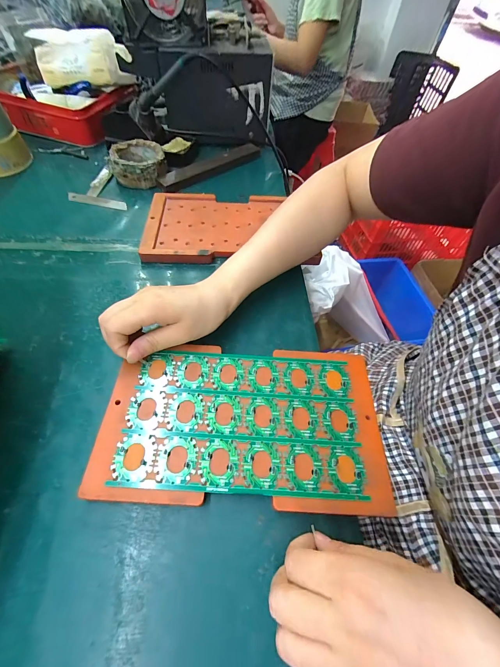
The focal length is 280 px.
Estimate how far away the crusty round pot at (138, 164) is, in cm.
46.4
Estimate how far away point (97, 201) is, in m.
0.430
